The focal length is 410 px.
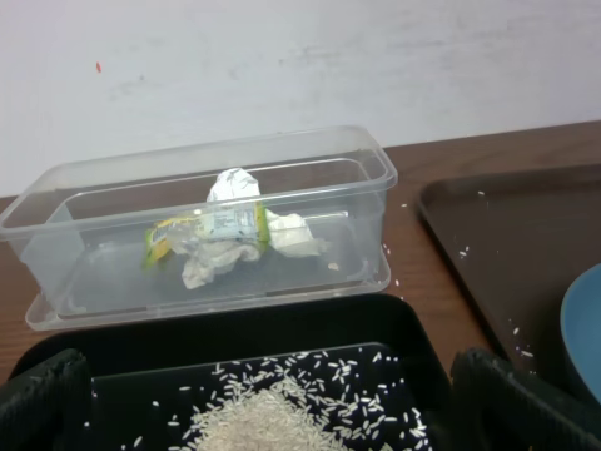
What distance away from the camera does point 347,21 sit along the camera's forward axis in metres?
0.532

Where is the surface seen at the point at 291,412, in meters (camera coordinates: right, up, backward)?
(-0.006, -0.119, -0.259)

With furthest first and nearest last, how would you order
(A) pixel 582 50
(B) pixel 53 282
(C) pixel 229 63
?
1. (A) pixel 582 50
2. (C) pixel 229 63
3. (B) pixel 53 282

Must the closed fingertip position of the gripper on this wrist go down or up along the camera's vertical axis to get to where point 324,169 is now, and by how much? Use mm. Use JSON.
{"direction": "up", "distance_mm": 90}

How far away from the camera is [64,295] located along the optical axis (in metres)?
0.344

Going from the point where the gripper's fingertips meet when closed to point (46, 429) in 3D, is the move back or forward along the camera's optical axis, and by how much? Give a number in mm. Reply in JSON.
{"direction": "back", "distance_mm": 18}

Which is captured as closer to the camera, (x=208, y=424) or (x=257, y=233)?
(x=208, y=424)

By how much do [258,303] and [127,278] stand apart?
116 millimetres

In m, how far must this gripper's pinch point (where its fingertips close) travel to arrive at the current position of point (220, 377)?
0.211

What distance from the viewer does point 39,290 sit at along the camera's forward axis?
39.3cm

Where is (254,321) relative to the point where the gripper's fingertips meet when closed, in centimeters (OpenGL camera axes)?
(-2.5, -3.4, -19.3)

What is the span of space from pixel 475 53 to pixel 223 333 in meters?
0.514

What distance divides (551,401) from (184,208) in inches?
10.62

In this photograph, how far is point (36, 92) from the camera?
527mm

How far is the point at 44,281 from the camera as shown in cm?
32.9

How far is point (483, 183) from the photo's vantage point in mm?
488

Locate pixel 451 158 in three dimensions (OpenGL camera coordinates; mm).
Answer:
(205, 92, -574)

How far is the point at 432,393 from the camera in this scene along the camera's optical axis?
248 mm

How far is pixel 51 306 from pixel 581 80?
0.733m

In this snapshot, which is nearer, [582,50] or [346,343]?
[346,343]

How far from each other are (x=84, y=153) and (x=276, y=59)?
310mm

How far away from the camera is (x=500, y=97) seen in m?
0.608

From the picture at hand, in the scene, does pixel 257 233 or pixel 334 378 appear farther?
pixel 257 233

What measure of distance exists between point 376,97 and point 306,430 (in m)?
0.469

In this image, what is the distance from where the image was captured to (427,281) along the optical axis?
14.25 inches

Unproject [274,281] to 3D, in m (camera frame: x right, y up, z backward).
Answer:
(-0.023, -0.049, -0.358)

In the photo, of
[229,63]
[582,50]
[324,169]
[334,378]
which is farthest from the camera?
[582,50]
